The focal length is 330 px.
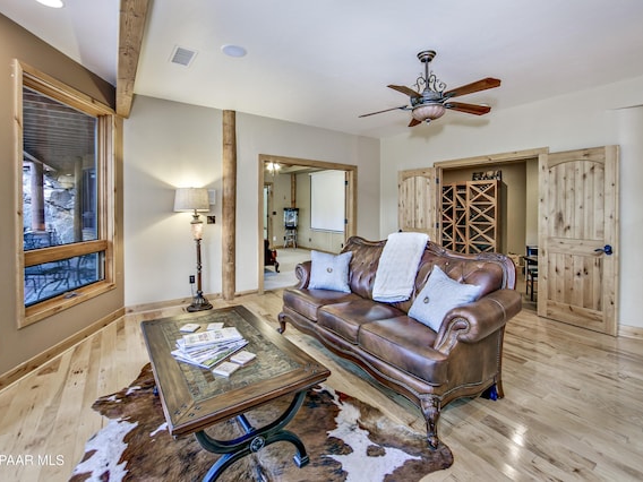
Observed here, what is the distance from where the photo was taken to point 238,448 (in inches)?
61.0

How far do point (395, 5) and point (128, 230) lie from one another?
3.75 meters

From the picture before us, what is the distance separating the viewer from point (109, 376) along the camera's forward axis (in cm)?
262

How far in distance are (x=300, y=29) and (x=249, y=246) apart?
10.4ft

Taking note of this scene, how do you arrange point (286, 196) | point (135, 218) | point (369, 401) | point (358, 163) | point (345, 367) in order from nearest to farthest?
point (369, 401), point (345, 367), point (135, 218), point (358, 163), point (286, 196)

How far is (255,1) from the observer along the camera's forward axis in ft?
7.63

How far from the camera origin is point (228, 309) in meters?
2.74

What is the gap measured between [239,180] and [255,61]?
2019mm

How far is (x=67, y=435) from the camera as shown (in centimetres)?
193

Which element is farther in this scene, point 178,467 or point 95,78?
point 95,78

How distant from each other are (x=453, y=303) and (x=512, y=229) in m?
5.72

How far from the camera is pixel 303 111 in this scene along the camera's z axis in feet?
15.9

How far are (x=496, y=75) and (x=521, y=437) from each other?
3.43m

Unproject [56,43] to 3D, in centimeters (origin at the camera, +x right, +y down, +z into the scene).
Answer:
(-232, -172, 284)

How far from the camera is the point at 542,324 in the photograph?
160 inches

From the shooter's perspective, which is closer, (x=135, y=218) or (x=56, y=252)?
(x=56, y=252)

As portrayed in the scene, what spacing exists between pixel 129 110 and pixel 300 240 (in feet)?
26.2

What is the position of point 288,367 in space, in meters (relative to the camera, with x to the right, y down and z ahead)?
(-0.18, 0.67, 1.76)

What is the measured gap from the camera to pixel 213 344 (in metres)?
1.98

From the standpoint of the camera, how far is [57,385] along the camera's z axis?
2.48 metres

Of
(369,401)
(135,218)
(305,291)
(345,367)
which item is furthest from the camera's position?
(135,218)

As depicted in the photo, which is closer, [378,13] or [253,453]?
[253,453]

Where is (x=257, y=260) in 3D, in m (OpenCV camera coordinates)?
(-1.02, 0.31, 5.21)
